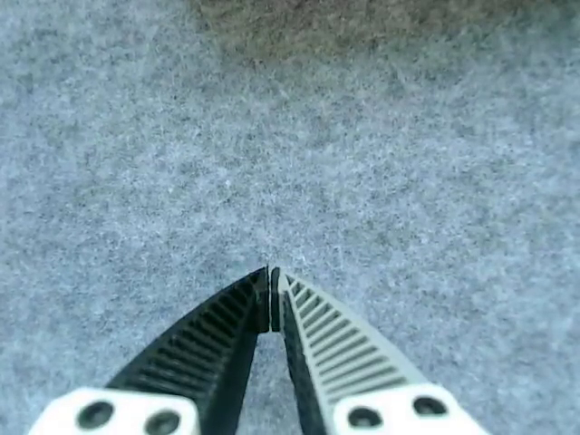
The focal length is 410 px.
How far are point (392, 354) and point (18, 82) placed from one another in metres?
0.154

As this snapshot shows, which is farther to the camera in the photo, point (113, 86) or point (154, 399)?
point (113, 86)

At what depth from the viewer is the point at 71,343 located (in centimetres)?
13.8

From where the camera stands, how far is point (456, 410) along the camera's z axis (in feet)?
0.234

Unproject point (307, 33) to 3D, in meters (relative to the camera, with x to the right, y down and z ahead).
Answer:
(0.006, -0.060, 0.134)

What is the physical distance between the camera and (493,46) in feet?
0.415

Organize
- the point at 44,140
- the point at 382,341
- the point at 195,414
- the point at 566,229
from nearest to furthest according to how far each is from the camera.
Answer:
the point at 195,414, the point at 382,341, the point at 566,229, the point at 44,140

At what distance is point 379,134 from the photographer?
13.0cm

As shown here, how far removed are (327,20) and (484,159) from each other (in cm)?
6.7

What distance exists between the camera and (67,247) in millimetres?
140

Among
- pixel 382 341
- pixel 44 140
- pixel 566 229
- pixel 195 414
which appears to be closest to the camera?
pixel 195 414

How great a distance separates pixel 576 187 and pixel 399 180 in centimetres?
5.1

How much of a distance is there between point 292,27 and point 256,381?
11.5 cm

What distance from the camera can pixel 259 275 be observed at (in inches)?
4.82

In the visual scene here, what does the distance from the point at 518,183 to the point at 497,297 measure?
1.38 inches

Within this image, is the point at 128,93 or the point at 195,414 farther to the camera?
the point at 128,93

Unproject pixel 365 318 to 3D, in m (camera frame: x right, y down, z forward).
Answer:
(0.024, 0.032, 0.128)

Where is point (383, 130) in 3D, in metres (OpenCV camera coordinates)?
(0.030, -0.028, 0.130)

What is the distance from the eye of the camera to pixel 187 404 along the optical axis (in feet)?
0.235

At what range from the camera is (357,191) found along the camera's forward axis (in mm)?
130

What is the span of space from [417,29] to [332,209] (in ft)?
0.207

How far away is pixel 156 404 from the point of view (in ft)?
0.233
